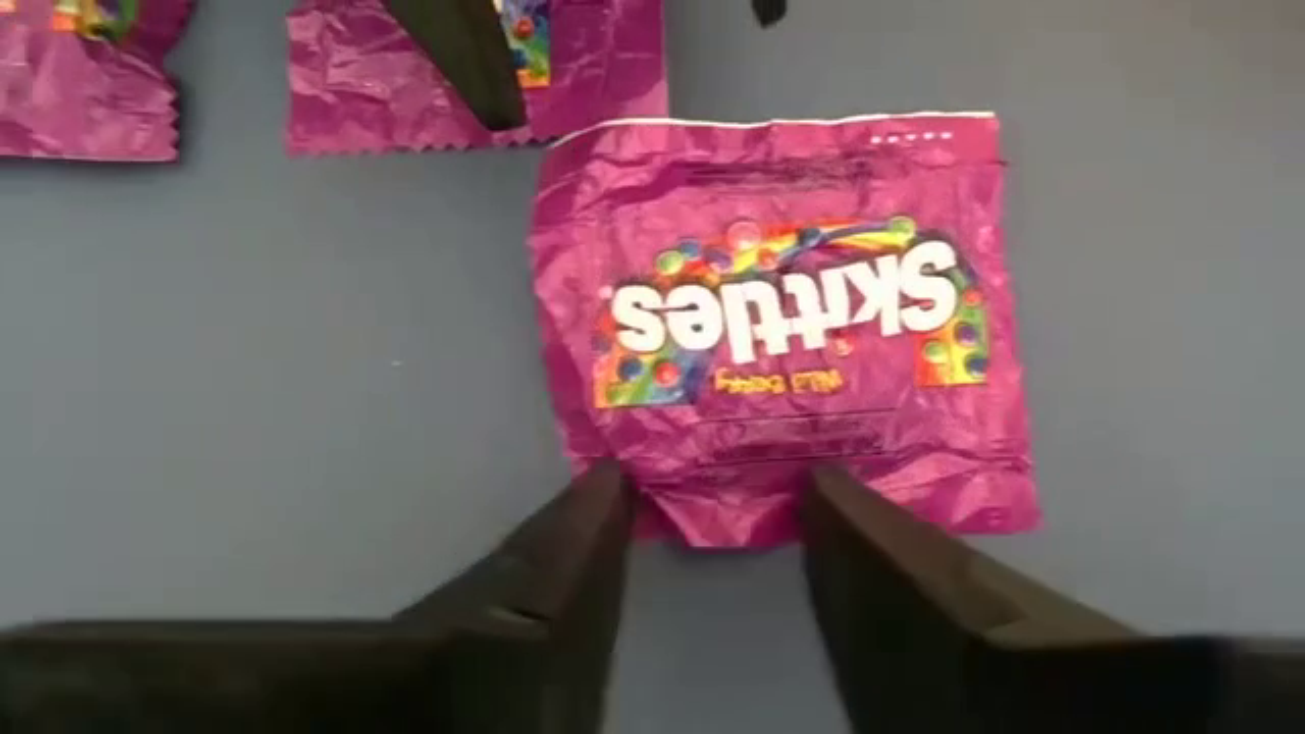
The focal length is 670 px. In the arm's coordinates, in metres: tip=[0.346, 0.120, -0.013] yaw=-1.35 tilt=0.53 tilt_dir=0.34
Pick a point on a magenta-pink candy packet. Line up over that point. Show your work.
Magenta-pink candy packet: at (88, 111)
Spot straight below the gripper: (722, 481)
Offset right in the picture ≈ -0.108 m
Offset up in the picture ≈ 0.062 m
Picture right, in the arm's axes = (cos(yaw), sin(yaw)) = (cos(-1.35), sin(-1.35)) = (0.219, -0.976)
Picture up, in the arm's axes = (-sin(yaw), cos(yaw)) = (0.976, 0.219)
Move = offset right × picture right + offset up × picture up = -0.108 × (0.219, -0.976) + 0.062 × (0.976, 0.219) = (0.037, 0.119) m
Target = tip + move = (0.346, 0.120) + (0.037, 0.119) = (0.383, 0.239) m
Length of the move = √(0.037² + 0.119²) = 0.125 m
Already lined up (within 0.02 m)? 0.125 ≥ 0.02, so no
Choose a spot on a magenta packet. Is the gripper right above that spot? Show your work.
Magenta packet: at (777, 302)
Spot straight below the gripper: (722, 481)
Offset right in the picture ≈ 0.008 m
Offset up in the picture ≈ 0.028 m
Picture right, in the arm's axes = (cos(yaw), sin(yaw)) = (cos(-1.35), sin(-1.35)) = (0.219, -0.976)
Picture up, in the arm's axes = (-sin(yaw), cos(yaw)) = (0.976, 0.219)
Move = offset right × picture right + offset up × picture up = 0.008 × (0.219, -0.976) + 0.028 × (0.976, 0.219) = (0.029, -0.002) m
Target = tip + move = (0.346, 0.120) + (0.029, -0.002) = (0.375, 0.118) m
Length of the move = √(0.029² + (-0.002)²) = 0.029 m
Lined up (within 0.02 m)? 0.029 ≥ 0.02, so no
